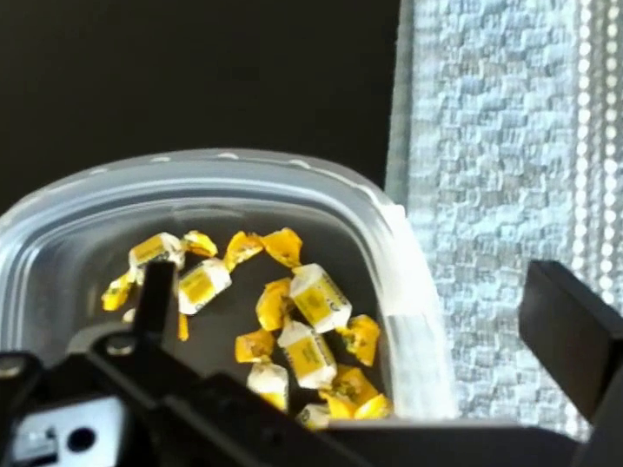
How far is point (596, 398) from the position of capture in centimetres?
13.7

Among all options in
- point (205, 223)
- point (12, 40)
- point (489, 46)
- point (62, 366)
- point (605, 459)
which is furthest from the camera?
point (12, 40)

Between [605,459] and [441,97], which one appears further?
[441,97]

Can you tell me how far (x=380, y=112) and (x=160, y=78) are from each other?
92 mm

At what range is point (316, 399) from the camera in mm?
245

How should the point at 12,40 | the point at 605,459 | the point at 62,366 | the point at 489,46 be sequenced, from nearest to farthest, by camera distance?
1. the point at 605,459
2. the point at 62,366
3. the point at 489,46
4. the point at 12,40

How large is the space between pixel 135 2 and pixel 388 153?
12.4 cm

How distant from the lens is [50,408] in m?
0.104

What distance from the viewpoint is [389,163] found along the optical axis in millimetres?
242

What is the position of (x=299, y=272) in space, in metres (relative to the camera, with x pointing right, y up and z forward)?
(-0.005, -0.015, 0.245)

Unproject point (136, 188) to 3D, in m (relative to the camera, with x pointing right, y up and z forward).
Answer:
(-0.060, 0.015, 0.212)

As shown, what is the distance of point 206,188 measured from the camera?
0.208 metres

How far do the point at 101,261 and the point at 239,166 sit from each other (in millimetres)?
94

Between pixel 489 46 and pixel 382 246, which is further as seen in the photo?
pixel 489 46

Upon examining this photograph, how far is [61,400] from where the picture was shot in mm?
106

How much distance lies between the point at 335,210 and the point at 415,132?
5.6cm

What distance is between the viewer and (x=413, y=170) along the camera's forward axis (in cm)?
23.6

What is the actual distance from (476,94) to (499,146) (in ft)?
0.065

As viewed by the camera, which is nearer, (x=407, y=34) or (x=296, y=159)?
(x=296, y=159)

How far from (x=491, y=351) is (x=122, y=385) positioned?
158mm

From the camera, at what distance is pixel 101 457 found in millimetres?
113

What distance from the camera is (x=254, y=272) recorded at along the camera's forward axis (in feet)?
0.828

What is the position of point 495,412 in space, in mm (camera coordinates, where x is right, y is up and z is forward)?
(63, -62, 229)
